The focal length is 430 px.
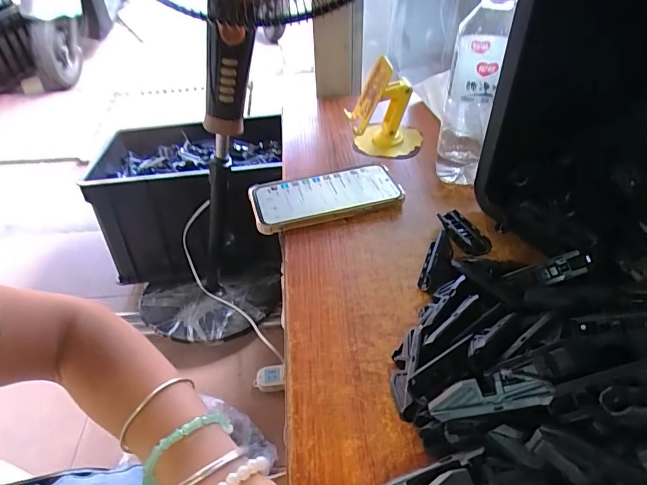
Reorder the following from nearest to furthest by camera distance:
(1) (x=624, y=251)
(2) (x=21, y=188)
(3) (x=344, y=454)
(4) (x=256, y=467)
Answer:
(4) (x=256, y=467) → (3) (x=344, y=454) → (1) (x=624, y=251) → (2) (x=21, y=188)

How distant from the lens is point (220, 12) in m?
0.59

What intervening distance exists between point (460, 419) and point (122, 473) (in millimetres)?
337

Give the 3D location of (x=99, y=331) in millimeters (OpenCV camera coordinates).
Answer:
(-160, 64, 305)

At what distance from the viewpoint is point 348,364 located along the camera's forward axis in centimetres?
33.8

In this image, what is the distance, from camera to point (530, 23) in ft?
1.20

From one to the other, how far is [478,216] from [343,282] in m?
0.18

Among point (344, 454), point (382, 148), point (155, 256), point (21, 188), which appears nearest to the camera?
point (344, 454)

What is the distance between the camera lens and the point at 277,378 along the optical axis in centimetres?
95.1

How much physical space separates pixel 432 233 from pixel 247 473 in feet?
0.96

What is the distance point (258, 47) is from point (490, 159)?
7.951 feet

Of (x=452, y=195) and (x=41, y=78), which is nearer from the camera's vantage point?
(x=452, y=195)

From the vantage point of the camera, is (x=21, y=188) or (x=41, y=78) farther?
(x=41, y=78)

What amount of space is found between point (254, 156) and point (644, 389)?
116.1 centimetres

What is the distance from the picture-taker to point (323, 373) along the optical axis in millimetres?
332

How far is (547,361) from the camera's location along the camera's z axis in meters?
0.28

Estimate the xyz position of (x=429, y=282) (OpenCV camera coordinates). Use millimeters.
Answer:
(96, 37, 390)

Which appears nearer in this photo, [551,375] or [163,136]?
[551,375]

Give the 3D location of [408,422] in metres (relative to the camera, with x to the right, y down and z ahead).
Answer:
(0.061, 0.128, 0.300)

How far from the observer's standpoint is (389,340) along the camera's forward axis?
0.35 m

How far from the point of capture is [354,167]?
52.5 centimetres

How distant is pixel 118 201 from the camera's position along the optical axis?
1.03 m

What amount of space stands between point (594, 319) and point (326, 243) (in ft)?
0.80
